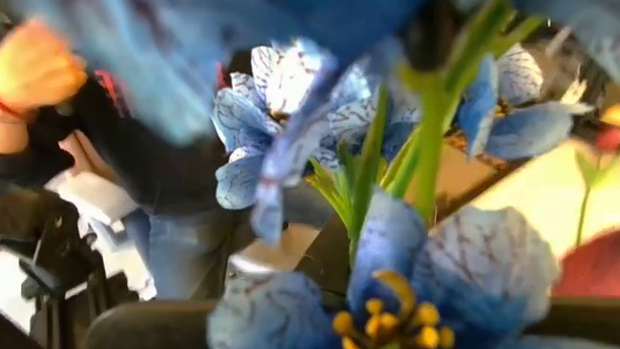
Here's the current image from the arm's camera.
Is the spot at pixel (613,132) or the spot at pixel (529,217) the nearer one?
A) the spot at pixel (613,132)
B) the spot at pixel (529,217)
B
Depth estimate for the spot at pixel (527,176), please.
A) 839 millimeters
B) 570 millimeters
B
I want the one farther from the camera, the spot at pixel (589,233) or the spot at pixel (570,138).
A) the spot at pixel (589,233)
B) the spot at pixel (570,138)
B
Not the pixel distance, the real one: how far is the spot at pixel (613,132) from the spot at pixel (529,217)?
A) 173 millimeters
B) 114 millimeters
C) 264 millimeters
C
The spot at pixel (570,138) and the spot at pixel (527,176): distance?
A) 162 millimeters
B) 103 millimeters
A
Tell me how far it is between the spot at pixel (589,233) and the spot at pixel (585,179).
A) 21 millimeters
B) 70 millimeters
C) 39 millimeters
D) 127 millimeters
D
